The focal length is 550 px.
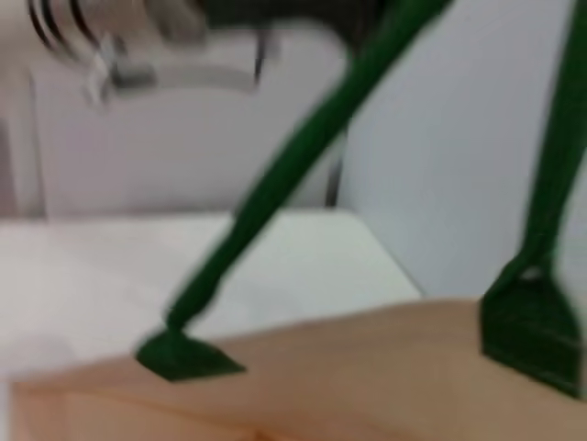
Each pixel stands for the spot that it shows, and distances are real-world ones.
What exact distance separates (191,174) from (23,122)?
21.0cm

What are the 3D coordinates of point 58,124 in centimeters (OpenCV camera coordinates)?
(-29.1, -11.7, 67.5)

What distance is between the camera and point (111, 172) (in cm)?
72.3

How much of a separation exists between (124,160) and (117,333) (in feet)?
0.888

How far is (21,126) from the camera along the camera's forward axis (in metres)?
0.660

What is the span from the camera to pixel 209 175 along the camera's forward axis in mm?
774

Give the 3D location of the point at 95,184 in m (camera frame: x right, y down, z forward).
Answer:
(-0.263, -0.049, 0.722)

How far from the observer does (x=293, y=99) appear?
778 mm

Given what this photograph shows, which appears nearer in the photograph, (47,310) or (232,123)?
(47,310)

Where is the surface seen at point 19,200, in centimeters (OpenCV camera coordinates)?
(-34.8, -2.6, 69.7)

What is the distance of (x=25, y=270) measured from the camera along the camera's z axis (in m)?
0.606

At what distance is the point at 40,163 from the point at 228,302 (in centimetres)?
30.2

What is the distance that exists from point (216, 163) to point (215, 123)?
0.056 metres

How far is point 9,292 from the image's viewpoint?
0.569 metres

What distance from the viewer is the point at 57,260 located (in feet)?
2.065

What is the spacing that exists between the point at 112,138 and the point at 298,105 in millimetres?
255

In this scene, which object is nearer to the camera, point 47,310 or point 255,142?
point 47,310

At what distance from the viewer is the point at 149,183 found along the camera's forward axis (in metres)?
0.748

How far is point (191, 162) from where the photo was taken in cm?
75.6

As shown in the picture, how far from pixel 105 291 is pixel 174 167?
0.221 meters
